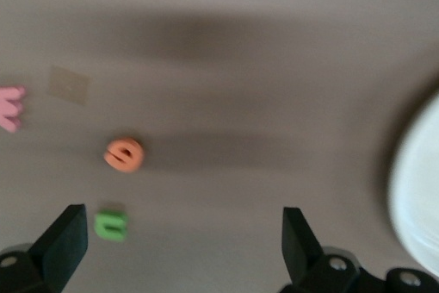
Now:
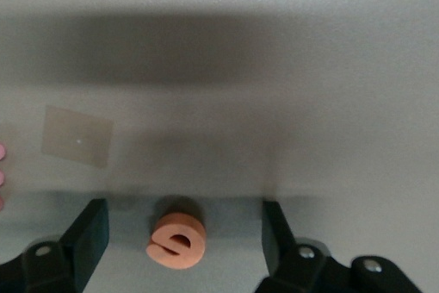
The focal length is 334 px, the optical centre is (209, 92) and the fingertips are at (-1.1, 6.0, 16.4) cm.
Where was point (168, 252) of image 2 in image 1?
[117, 159]
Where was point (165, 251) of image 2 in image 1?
[115, 158]
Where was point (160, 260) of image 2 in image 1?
[111, 163]
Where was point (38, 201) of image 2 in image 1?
[43, 123]
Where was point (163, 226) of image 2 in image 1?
[115, 143]
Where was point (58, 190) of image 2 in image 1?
[55, 117]
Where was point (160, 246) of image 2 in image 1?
[112, 155]
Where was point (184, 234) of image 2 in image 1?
[128, 149]
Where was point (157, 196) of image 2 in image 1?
[115, 126]
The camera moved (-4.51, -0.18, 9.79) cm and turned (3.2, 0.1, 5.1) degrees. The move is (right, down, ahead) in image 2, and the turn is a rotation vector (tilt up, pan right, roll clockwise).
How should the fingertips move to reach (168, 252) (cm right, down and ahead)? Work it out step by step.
Match in image 1: (117, 159)
Lens distortion: small
With the camera's turn undone = (117, 159) rotated by (-3.2, -0.1, -5.1) degrees = (122, 187)
Disparity in y = 187 - 252 = -65 px
Pixels from centre = 187 - 92 = 95 px
Depth = (focal length · move down - pixels from centre · move ahead) / disparity = (334 · (-0.18) - 95 · 9.79) / (-65) = (-60.12 - 930.05) / (-65) = -990.17 / (-65) = 15.2 cm
Right of the camera = (x - centre x) · depth / focal length = (168 - 209) · 15.2 / 334 = -1.9 cm
Down from the camera = (y - centre y) · depth / focal length = (252 - 92) · 15.2 / 334 = 7.3 cm
Offset = (right, down, depth) - fingertips = (-1.9, 7.3, 15.2) - (-1.1, 6.0, 16.4) = (-0.8, 1.3, -1.2) cm
Between the fingers? maybe
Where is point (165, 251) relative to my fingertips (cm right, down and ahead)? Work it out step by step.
Match in image 1: (115, 158)
Lens distortion: small
With the camera's turn undone = (115, 158) rotated by (-3.2, -0.1, -5.1) degrees = (120, 186)
Disparity in y = 186 - 251 = -65 px
Pixels from centre = 186 - 92 = 94 px
Depth = (focal length · move down - pixels from centre · move ahead) / disparity = (334 · (-0.18) - 94 · 9.79) / (-65) = (-60.12 - 920.26) / (-65) = -980.38 / (-65) = 15.1 cm
Right of the camera = (x - centre x) · depth / focal length = (165 - 209) · 15.1 / 334 = -2.0 cm
Down from the camera = (y - centre y) · depth / focal length = (251 - 92) · 15.1 / 334 = 7.2 cm
Offset = (right, down, depth) - fingertips = (-2.0, 7.2, 15.1) - (-1.1, 6.0, 16.4) = (-0.9, 1.2, -1.3) cm
Between the fingers? maybe
